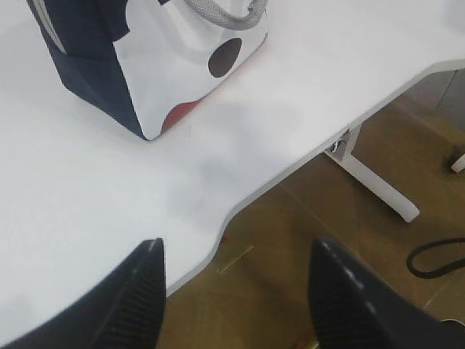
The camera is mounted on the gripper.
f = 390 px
Along the gripper's pointing direction, how far is the fingertip plane from the grey handle (centimeters)? No need to be exact. 26 cm.
Quick one: is the grey handle leftward of the tool tip? Yes.
Am I to the right of the bag at (141, 53), meaning I should slide left? Yes.
